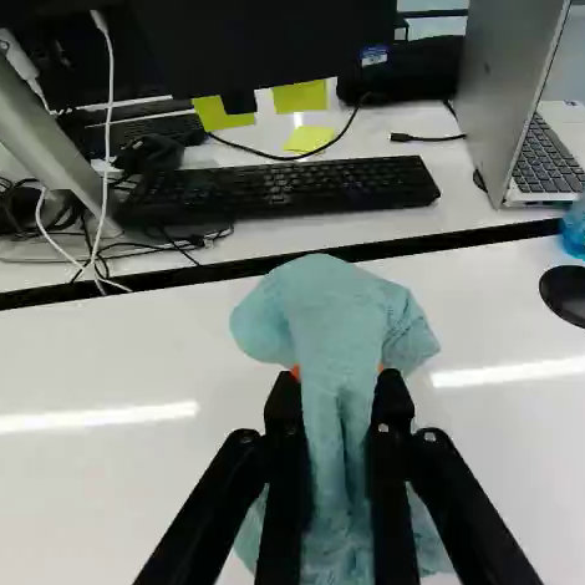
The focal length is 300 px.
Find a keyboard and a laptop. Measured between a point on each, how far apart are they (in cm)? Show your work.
Keyboard: at (205, 196), depth: about 40.3 cm
Laptop: at (538, 149), depth: about 44.6 cm
Difference in the image plane: about 49.2 cm
Depth difference = 44.6 - 40.3 = 4.3 cm
Straight-line distance = sqrt(difference in the image plane^2 + depth difference^2) = sqrt(49.2^2 + 4.3^2) = 49.4 cm
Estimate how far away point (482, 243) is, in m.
0.39
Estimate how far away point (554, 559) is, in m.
0.20
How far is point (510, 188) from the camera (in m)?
0.39
